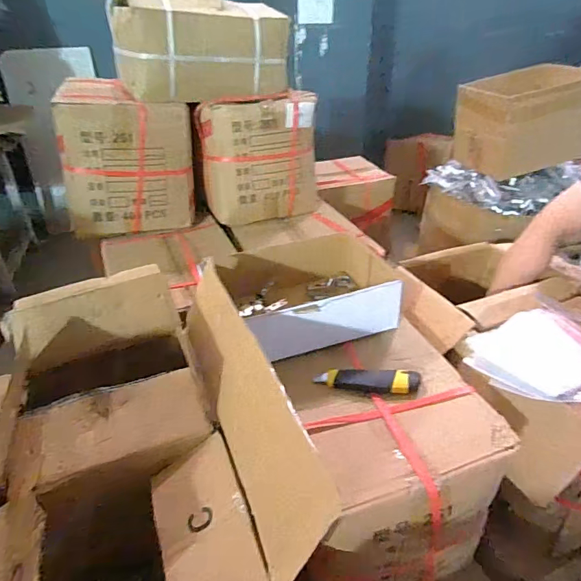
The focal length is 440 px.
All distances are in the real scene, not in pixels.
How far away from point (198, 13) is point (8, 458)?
3.136 ft

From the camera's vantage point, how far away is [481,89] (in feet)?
4.374

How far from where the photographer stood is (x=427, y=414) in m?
0.607

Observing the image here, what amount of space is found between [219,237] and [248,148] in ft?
0.760

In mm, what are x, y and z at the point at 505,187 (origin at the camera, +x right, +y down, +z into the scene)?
(663, -317, 1370)

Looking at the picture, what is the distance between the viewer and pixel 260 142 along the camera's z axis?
1108 mm

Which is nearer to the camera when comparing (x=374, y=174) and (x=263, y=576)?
(x=263, y=576)

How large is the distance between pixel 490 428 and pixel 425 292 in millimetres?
306

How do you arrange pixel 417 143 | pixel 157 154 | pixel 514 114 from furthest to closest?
pixel 417 143, pixel 514 114, pixel 157 154

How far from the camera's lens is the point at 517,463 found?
0.624m

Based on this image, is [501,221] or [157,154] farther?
[501,221]

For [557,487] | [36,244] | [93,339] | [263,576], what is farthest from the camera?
[36,244]

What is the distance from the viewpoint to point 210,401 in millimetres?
624

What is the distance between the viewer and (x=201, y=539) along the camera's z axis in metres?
0.509

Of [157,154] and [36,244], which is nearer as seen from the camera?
[157,154]

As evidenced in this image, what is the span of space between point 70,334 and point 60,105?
51.1 centimetres

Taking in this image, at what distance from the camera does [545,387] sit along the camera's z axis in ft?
2.041

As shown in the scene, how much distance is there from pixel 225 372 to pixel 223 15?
2.789 feet

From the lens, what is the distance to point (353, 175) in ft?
5.032

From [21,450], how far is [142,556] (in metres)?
0.219

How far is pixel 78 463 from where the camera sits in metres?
0.572

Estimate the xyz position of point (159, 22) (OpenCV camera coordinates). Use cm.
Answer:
(-28.6, -58.3, 97.3)

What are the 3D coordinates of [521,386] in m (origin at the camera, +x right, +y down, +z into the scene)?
(0.332, 0.138, 0.629)
